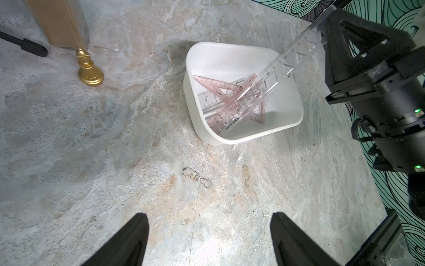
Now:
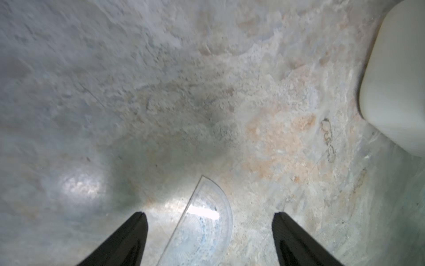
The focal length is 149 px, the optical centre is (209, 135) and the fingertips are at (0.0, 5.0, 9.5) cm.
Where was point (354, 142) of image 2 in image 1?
[220, 160]
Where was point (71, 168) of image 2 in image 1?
out of view
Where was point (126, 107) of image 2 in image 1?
out of view
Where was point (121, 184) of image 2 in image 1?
out of view
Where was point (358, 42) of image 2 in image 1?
[177, 111]
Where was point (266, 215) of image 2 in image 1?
[178, 263]
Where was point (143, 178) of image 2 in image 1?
out of view
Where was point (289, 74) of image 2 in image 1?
[133, 172]
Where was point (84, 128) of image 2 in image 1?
out of view
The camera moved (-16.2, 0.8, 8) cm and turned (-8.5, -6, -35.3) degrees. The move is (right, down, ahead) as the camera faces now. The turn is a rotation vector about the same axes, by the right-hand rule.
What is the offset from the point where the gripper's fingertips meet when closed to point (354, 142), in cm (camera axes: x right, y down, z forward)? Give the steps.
Same point in image 1: (220, 160)
Lens distortion: small
With the camera's turn undone = (220, 160) rotated by (8.5, 6, 35.3) degrees = (225, 145)
Shift in x = 225 - 354 = -129 px
Pixels from centre = 225 - 209 = 16 px
Depth = (focal length × move right - pixels from centre × move ahead) / shift = (149 × (-16.2) - 16 × 8) / (-129) = (-2413.8 - 128) / (-129) = -2541.8 / (-129) = 19.7 cm
Right of the camera = (x - centre x) × depth / focal length = (354 - 209) × 19.7 / 149 = 19.2 cm
Down from the camera = (y - centre y) × depth / focal length = (142 - 135) × 19.7 / 149 = 0.9 cm
Offset = (right, down, depth) - fingertips = (19.2, 0.9, 19.7) - (0.0, 5.0, 9.5) = (19.2, -4.1, 10.2) cm
Between the fingers? no
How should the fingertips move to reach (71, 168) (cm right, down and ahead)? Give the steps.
Same point in image 1: out of view, so can't triangulate
Estimated depth ≈ 9.4 cm
Right of the camera ≈ -8.8 cm
Down from the camera ≈ 1.9 cm
Offset = (right, down, depth) - fingertips = (-8.8, 1.9, 9.4) - (0.0, 5.0, 9.5) = (-8.8, -3.1, -0.1) cm
Between the fingers? no
